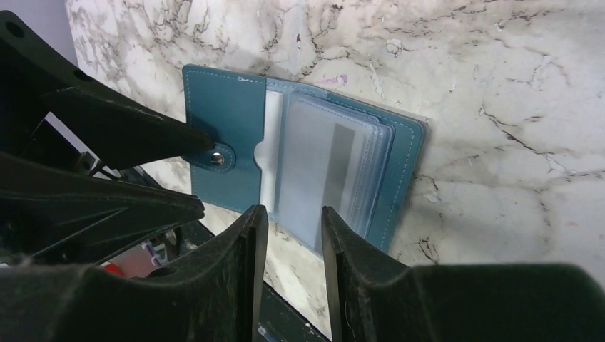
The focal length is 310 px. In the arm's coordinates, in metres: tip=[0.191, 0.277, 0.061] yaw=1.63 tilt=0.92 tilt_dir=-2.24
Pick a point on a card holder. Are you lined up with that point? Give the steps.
Card holder: at (316, 149)
Where the gripper would land if it went straight down: (337, 193)
Error right in the image ~ -0.014 m
Error up in the image ~ 0.022 m
Image right, in the arm's axes = (cos(yaw), sin(yaw)) = (cos(1.63), sin(1.63)) = (-0.059, 0.998)
Image up, in the arm's axes = (-sin(yaw), cos(yaw)) = (-0.998, -0.059)
Move = error right * image right + error up * image up = -0.014 * (-0.059, 0.998) + 0.022 * (-0.998, -0.059) = (-0.021, -0.015) m
Goal = tip + move = (0.191, 0.277) + (-0.021, -0.015) = (0.170, 0.262) m
Length of the move = sqrt((-0.021)**2 + (-0.015)**2) = 0.026 m
Lined up (within 0.02 m)? 0.026 >= 0.02, so no
